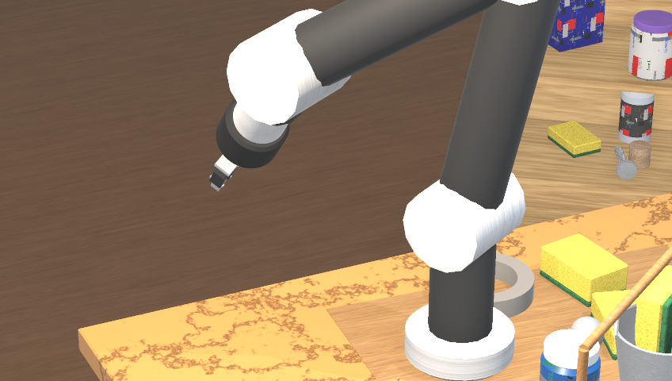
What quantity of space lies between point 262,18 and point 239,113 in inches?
121.37

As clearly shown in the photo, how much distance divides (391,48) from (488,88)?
0.105m

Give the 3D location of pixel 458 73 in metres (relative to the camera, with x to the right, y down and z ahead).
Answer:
(0.287, -0.274, 5.098)

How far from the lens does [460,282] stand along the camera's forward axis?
228.4 centimetres

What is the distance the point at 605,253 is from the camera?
248.3 cm

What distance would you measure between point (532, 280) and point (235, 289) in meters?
1.817

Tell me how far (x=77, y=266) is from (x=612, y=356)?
2.103 meters

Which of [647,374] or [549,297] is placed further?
[549,297]

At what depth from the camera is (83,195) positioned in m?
4.554

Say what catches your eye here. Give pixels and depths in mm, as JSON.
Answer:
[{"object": "jar", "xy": [566, 356], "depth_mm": 2158}]

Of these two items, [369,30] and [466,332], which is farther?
[466,332]

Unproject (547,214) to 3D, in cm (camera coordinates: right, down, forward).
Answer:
(43.4, 5.0, 446.5)

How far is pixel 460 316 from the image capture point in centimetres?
230.4

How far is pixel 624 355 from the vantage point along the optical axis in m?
1.888

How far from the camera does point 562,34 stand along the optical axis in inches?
161.98

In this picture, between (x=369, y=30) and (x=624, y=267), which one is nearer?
(x=369, y=30)

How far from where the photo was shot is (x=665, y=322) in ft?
6.285

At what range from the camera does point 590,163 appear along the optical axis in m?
4.200
